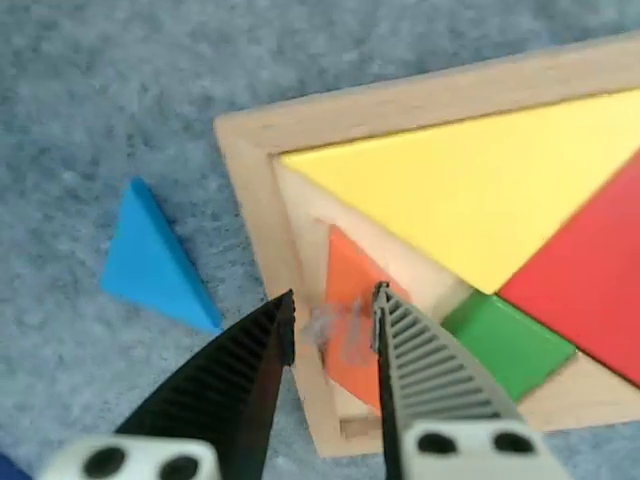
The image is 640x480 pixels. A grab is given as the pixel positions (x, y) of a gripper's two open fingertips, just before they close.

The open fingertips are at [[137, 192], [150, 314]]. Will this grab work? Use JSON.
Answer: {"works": false, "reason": "finger_hits_object"}

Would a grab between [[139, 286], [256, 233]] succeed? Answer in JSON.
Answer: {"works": false, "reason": "finger_hits_object"}

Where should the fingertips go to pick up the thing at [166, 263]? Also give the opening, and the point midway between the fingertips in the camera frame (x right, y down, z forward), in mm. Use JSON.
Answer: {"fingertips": [[80, 290], [223, 240]], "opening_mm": 47, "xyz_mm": [-48, 7, 129]}

